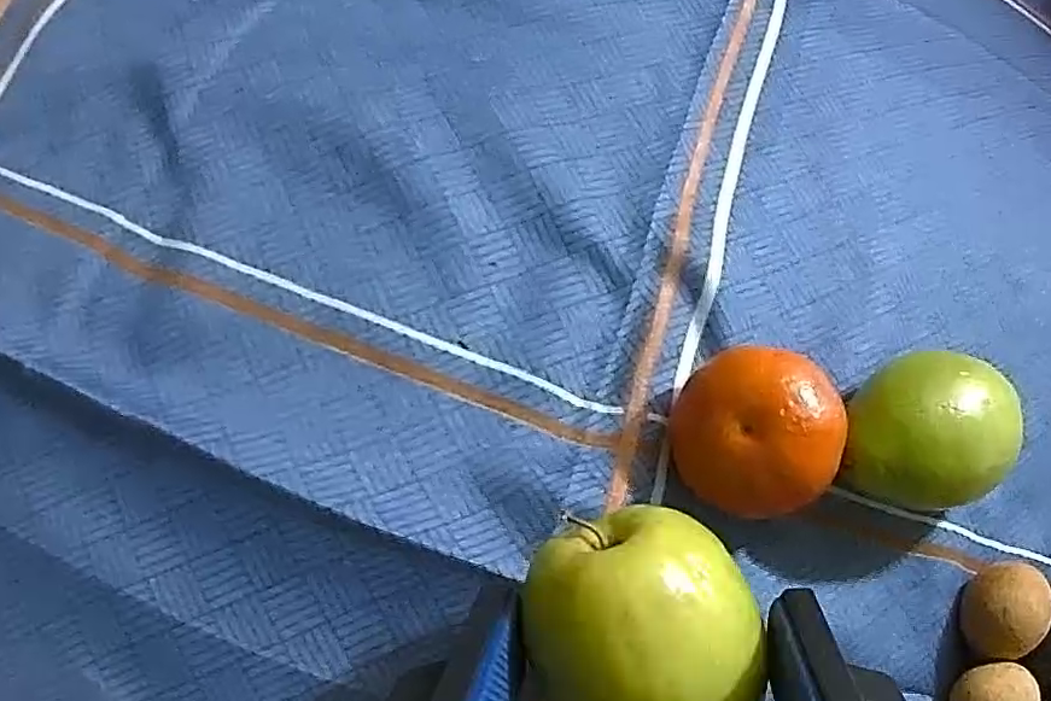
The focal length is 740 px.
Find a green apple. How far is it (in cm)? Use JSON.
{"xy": [644, 646], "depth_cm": 10.2}
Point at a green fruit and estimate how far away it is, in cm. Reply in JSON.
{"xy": [935, 430], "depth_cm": 14.9}
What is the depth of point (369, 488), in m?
0.142
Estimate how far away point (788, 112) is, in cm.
19.4
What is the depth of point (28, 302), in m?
0.125
